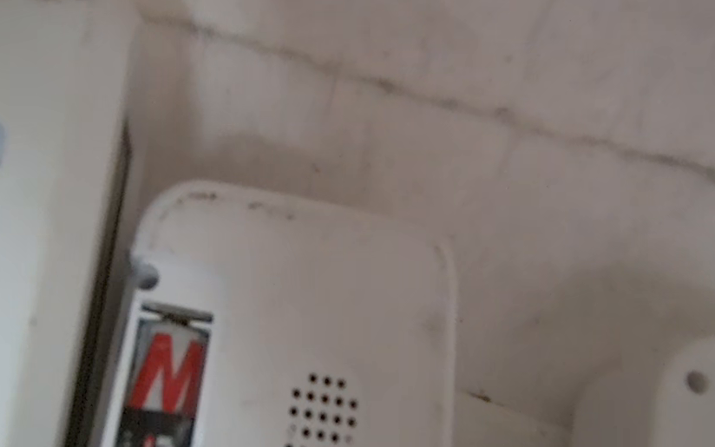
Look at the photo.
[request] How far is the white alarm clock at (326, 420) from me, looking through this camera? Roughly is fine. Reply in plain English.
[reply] The distance from the camera to the white alarm clock at (326, 420) is 8 centimeters.
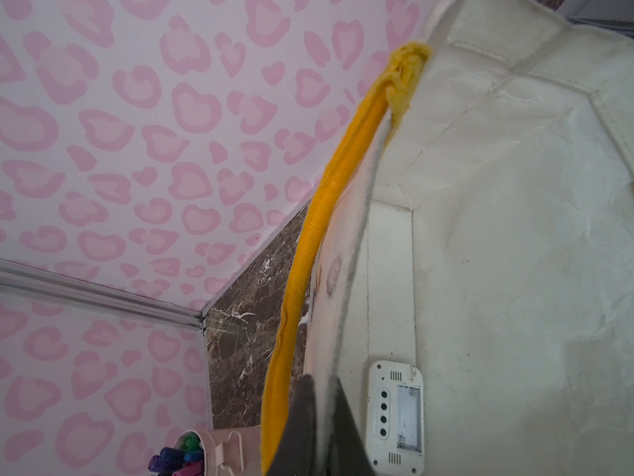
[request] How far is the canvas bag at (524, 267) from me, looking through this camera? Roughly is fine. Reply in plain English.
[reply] The distance from the camera to the canvas bag at (524, 267) is 24 centimeters.
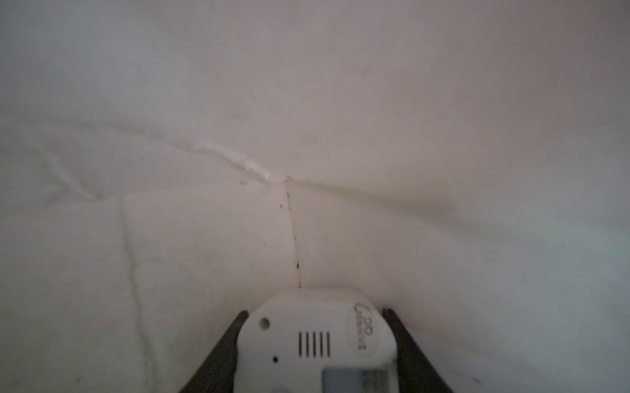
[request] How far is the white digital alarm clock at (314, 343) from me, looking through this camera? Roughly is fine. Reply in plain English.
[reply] The distance from the camera to the white digital alarm clock at (314, 343) is 7 centimeters.
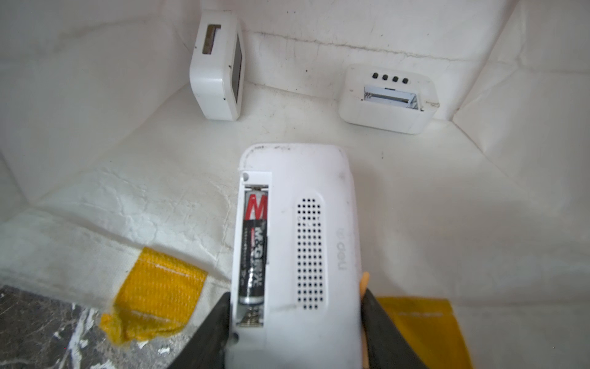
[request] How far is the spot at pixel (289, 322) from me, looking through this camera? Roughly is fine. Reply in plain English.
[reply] The distance from the camera to the spot at pixel (289, 322) is 7 centimeters.
